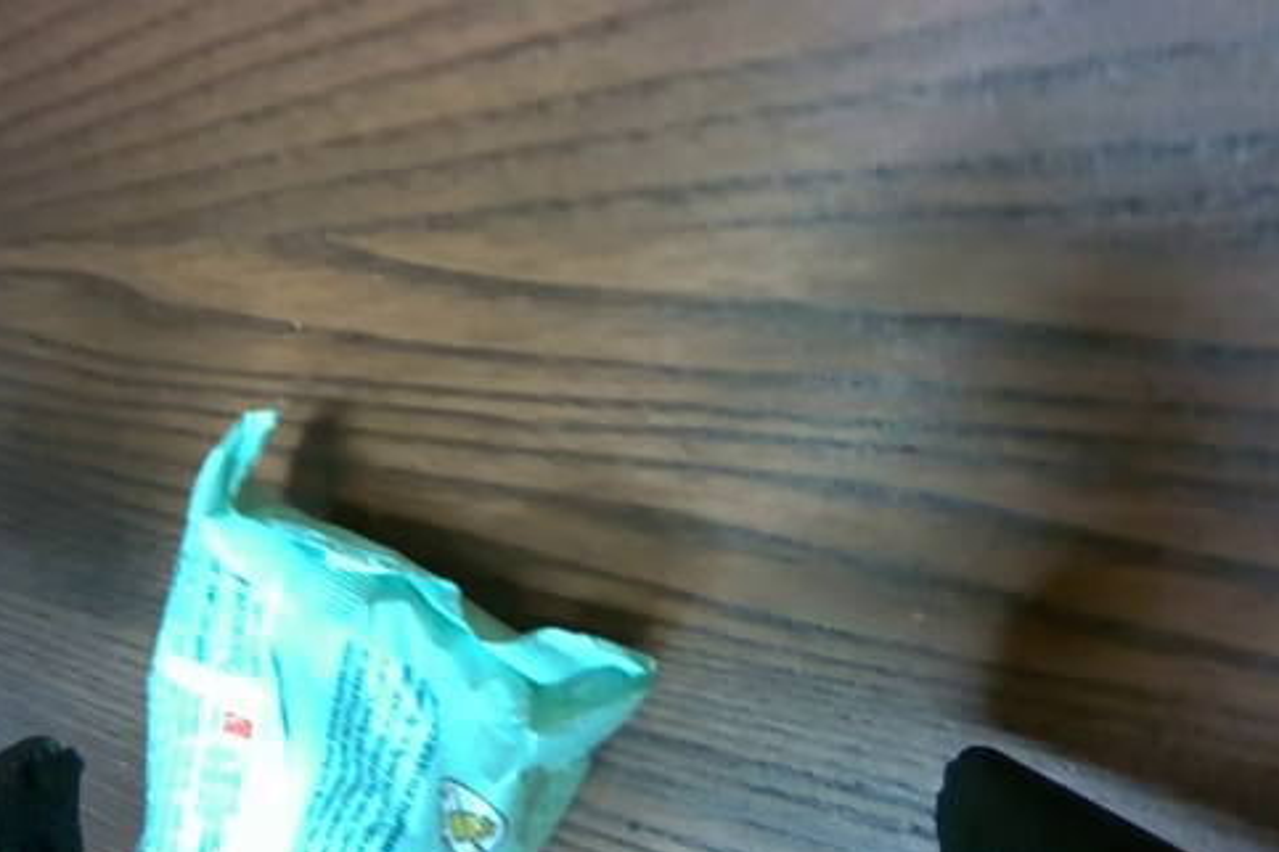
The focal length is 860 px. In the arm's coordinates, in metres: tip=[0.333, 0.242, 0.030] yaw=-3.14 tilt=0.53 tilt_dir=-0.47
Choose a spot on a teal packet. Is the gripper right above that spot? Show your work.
Teal packet: at (374, 728)
Where the gripper would land: (593, 720)
Error right in the picture ≈ -0.030 m
Error up in the picture ≈ -0.006 m
Picture right, in the arm's axes = (cos(yaw), sin(yaw)) = (cos(-3.14), sin(-3.14)) = (-1.000, -0.002)
Picture up, in the arm's axes = (-sin(yaw), cos(yaw)) = (0.002, -1.000)
Move = error right × picture right + error up × picture up = -0.030 × (-1.000, -0.002) + (-0.006) × (0.002, -1.000) = (0.030, 0.006) m
Target = tip + move = (0.333, 0.242) + (0.030, 0.006) = (0.363, 0.248) m
Length of the move = √(0.030² + 0.006²) = 0.031 m
Lined up (within 0.02 m)? 0.031 ≥ 0.02, so no
